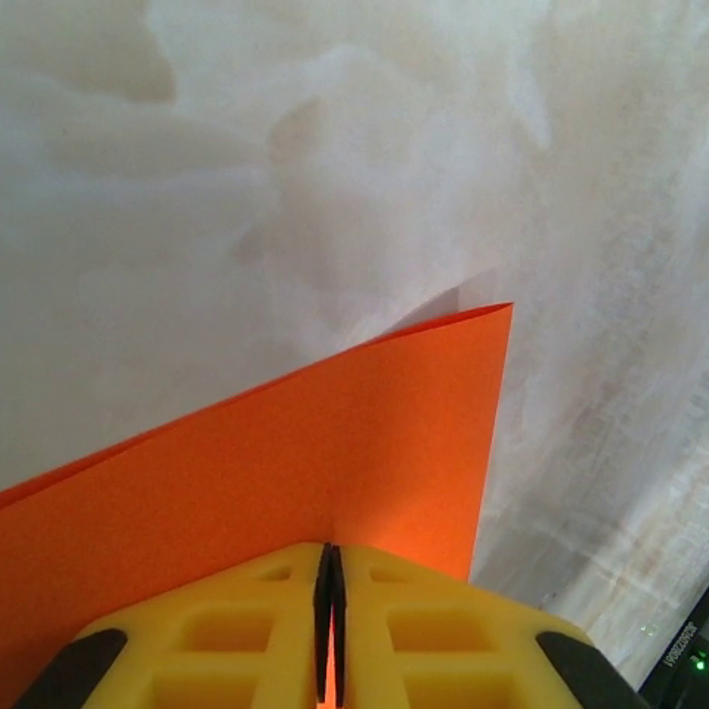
How far are the tips of the gripper jaws from the orange sheet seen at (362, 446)? Use cm. I estimate 2.2 centimeters.
